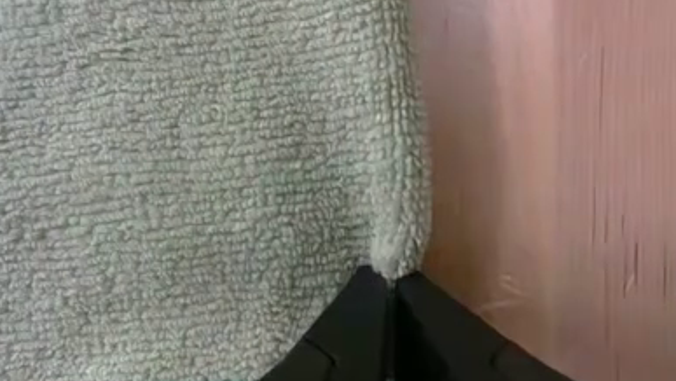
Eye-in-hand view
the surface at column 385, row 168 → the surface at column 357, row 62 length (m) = 0.02
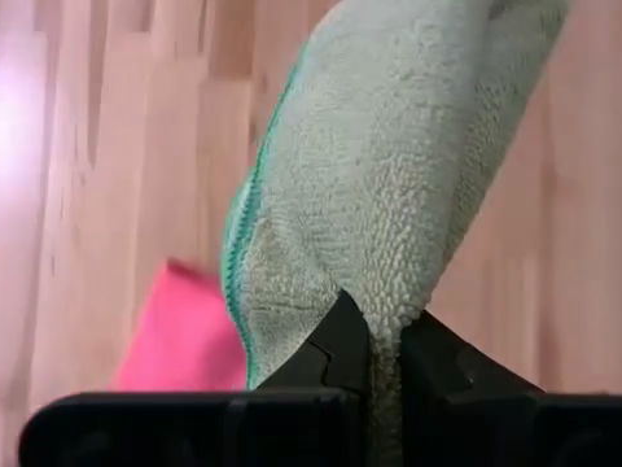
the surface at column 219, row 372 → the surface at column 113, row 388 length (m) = 0.11
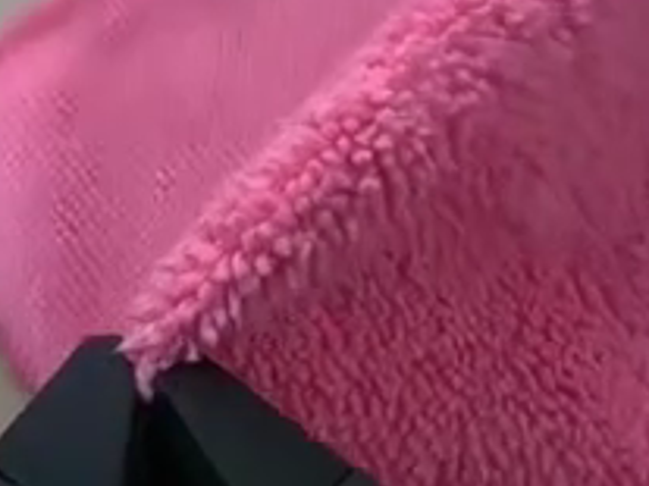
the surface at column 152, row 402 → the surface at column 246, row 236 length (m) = 0.03
